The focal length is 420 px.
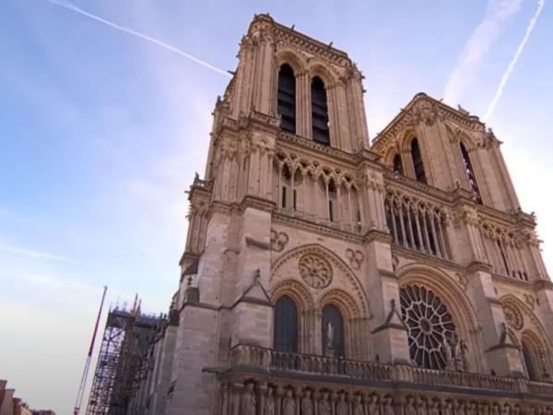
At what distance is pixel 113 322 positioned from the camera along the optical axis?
140 feet

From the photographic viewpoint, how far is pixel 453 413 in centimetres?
1730

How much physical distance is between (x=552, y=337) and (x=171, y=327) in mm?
22160

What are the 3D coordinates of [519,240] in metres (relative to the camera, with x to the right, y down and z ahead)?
(16.67, 2.24, 28.81)

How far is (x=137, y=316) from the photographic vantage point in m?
43.2

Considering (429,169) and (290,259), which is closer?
(290,259)

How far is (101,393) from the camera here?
41.7 m

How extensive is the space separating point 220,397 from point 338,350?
6089mm

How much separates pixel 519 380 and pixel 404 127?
20813 mm

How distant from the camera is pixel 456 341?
70.9 feet

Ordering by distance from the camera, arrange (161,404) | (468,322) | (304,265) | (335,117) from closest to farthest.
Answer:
(161,404)
(304,265)
(468,322)
(335,117)

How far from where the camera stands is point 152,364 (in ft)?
80.2

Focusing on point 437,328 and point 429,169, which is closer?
point 437,328

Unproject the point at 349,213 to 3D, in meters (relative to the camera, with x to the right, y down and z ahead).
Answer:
(3.85, 0.31, 22.12)

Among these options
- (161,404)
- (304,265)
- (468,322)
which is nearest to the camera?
(161,404)

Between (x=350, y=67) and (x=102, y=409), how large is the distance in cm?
3849

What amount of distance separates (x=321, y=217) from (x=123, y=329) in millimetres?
30422

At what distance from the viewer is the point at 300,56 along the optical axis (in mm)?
28270

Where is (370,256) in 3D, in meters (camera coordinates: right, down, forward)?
(4.59, 2.39, 20.42)

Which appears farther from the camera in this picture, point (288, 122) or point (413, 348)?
point (288, 122)

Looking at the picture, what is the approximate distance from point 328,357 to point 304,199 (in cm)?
805

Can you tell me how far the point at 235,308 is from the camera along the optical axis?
15.8m

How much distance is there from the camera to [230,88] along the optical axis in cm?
3126
